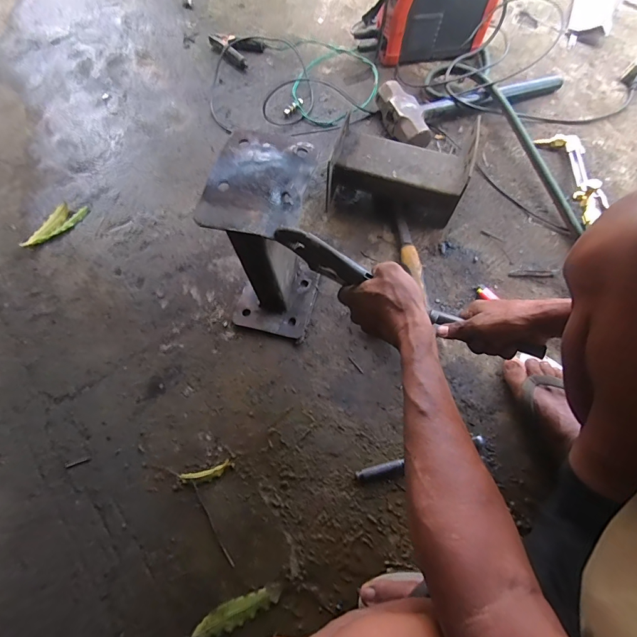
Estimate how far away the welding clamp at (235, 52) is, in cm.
92.7
